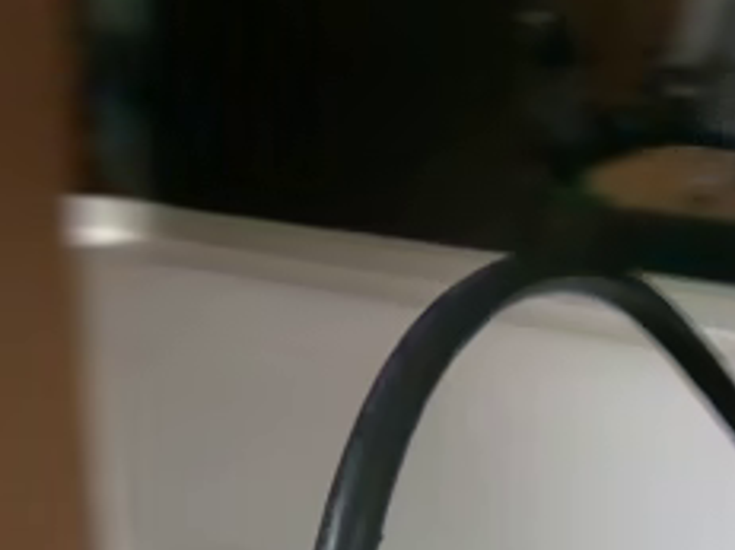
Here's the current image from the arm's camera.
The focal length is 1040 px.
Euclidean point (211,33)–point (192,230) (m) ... 0.95
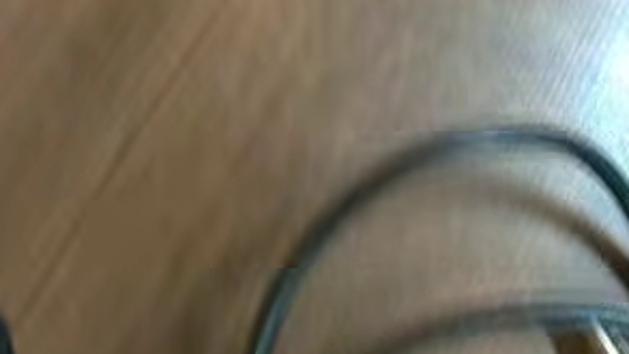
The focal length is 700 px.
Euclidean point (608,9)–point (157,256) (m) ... 0.14
